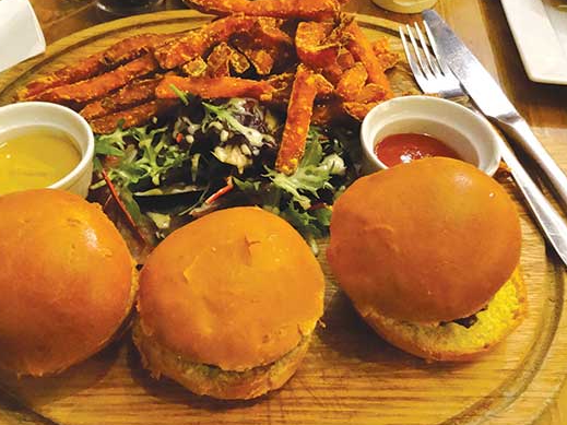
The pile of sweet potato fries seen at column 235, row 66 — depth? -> 53.8 centimeters
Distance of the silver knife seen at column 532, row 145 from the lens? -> 52.4 centimeters
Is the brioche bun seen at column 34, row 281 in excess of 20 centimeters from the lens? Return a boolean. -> true
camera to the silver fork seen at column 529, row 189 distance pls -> 50.8 centimeters
